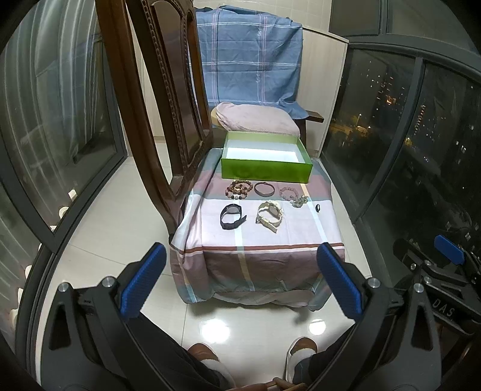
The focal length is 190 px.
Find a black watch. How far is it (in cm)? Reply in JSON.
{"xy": [231, 209], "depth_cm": 45.2}
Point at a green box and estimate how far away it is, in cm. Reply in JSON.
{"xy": [289, 163], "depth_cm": 51.7}
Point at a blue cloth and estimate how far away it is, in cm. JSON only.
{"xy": [251, 52], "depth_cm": 99.9}
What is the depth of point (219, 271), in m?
0.427
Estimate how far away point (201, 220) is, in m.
0.430
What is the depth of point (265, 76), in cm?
111.3
